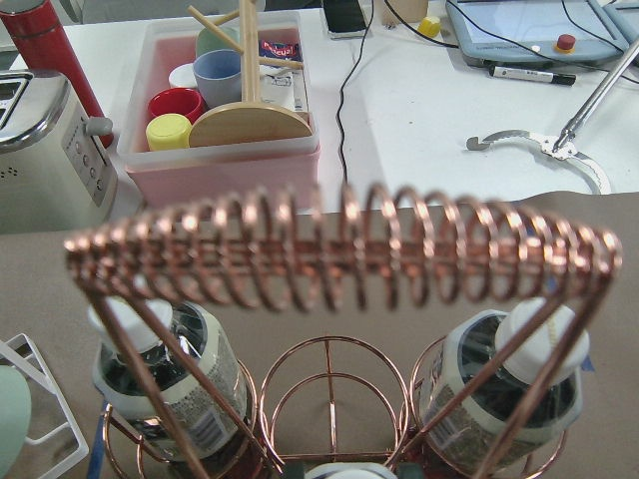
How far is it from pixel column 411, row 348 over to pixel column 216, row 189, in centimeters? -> 32.6
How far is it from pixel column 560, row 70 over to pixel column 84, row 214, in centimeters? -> 81.0
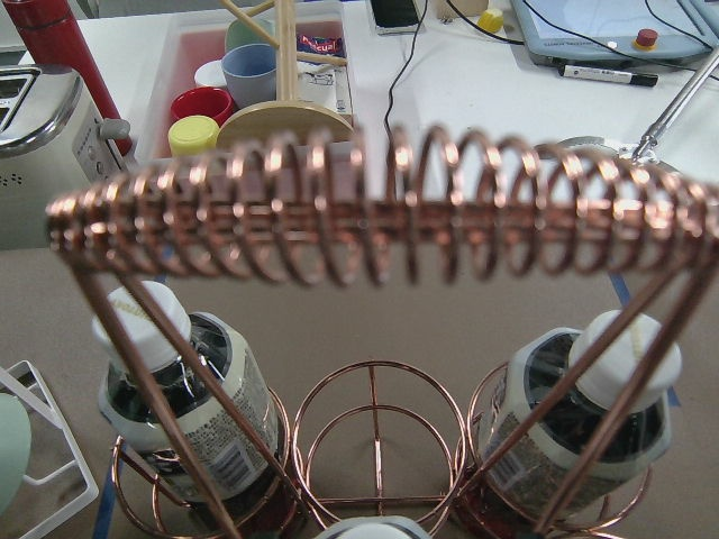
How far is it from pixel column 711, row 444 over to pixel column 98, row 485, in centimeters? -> 42.3
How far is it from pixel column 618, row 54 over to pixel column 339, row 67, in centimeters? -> 45.2
